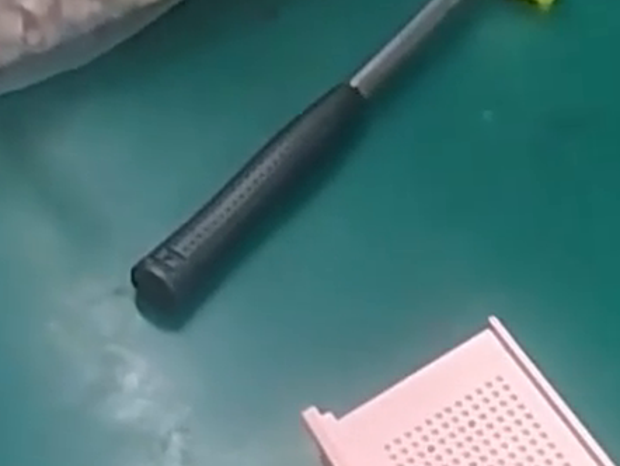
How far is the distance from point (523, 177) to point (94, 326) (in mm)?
205

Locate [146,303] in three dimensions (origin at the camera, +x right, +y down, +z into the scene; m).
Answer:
(-0.063, 0.027, 0.415)

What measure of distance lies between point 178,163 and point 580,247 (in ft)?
0.586

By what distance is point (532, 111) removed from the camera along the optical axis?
0.503 meters

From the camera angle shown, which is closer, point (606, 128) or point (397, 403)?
point (397, 403)

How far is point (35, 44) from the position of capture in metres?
0.493

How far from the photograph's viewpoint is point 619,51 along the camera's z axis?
49.9 cm

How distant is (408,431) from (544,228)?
230mm

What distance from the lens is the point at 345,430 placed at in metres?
0.273

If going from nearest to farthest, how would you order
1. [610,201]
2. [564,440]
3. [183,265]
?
[564,440], [183,265], [610,201]

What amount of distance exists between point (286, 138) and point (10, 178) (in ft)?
0.421

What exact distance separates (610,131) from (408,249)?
0.100 metres

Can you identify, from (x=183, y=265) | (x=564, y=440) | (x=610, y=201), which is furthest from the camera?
(x=610, y=201)

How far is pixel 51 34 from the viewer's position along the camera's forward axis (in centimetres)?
49.2

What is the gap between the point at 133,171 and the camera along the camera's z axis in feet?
1.598

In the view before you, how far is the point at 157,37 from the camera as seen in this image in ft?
1.719

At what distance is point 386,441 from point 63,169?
0.864 ft

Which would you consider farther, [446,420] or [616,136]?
[616,136]

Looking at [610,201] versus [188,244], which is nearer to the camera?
[188,244]

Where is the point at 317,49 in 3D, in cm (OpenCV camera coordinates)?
(0.3, -8.8, 53.4)

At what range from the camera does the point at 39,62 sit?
1.618 feet

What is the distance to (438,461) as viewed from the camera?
26.6cm

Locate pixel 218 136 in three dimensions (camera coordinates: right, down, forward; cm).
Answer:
(-4.2, -4.4, 49.8)
